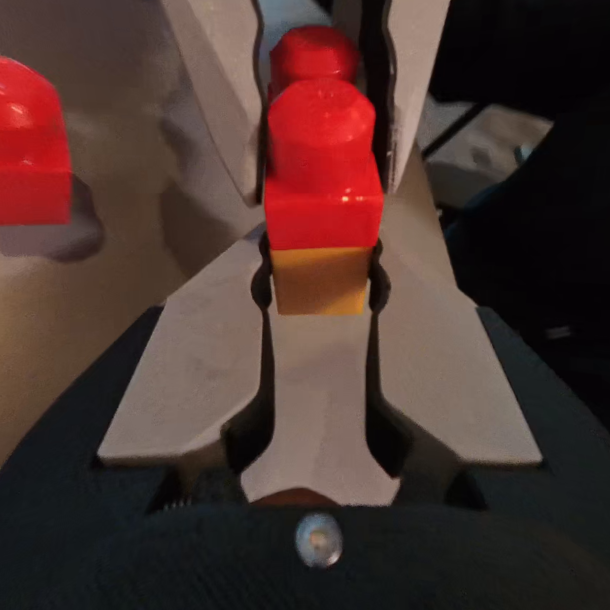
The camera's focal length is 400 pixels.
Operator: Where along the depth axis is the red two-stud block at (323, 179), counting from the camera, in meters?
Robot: around 0.093 meters
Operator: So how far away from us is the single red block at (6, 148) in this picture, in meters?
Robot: around 0.119 meters
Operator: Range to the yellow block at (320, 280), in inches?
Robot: around 4.9 inches
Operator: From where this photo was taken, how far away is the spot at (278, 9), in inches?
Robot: around 11.1 inches
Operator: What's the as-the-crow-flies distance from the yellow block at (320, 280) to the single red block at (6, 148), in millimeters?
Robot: around 103 millimeters
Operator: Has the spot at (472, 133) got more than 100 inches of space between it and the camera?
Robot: no
